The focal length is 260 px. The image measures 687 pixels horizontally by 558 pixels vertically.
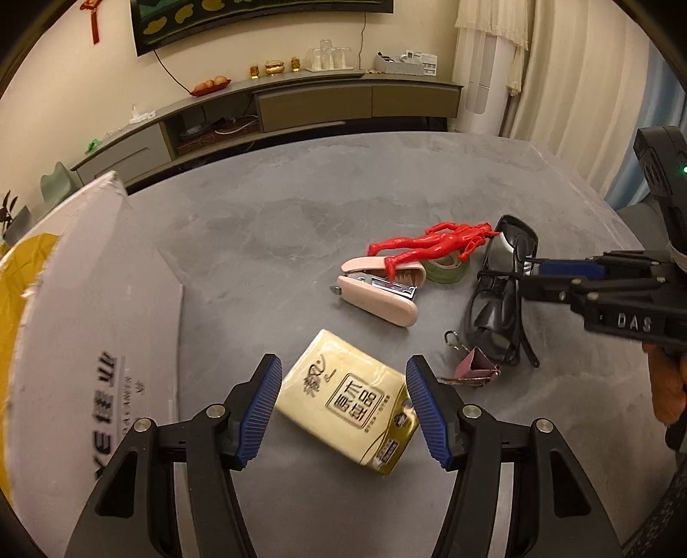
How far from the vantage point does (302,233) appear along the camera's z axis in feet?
0.761

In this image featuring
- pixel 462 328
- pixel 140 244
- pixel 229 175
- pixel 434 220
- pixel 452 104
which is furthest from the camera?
pixel 452 104

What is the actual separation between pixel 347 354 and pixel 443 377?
6.7cm

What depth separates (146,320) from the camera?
128 mm

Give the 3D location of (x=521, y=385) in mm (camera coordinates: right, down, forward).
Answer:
(124, 66, 144)

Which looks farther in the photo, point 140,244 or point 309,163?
point 309,163

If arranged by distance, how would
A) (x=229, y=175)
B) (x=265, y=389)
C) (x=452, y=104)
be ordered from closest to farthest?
(x=265, y=389) → (x=229, y=175) → (x=452, y=104)

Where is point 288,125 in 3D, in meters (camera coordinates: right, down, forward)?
(-0.269, -0.816, 1.101)

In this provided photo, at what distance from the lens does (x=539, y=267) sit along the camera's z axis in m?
0.166

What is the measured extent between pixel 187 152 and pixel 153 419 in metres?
1.416

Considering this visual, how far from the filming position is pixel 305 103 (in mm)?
1029

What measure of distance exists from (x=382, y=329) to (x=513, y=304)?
0.299 ft

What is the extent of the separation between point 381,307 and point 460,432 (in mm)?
105

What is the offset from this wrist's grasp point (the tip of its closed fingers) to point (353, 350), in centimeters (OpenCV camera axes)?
(0.6, -0.3, 0.8)

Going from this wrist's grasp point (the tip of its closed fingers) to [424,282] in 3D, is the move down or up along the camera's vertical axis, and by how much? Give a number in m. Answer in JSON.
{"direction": "up", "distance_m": 0.041}

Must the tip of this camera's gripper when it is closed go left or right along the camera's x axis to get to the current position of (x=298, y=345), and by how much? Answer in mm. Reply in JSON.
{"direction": "left", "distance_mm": 29}

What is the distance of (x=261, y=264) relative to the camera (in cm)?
21.2

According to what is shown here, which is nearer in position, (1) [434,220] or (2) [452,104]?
(1) [434,220]

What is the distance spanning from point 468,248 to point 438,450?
0.491ft

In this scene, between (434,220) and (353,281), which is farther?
(434,220)

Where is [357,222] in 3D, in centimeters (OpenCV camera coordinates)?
(1.3, -6.2, 23.9)

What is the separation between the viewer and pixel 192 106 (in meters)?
0.858

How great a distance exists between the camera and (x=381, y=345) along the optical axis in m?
0.168

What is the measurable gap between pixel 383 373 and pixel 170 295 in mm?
160

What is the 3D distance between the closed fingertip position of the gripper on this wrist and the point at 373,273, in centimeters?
7.0

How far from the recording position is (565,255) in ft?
0.714

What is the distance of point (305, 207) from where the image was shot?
0.255m
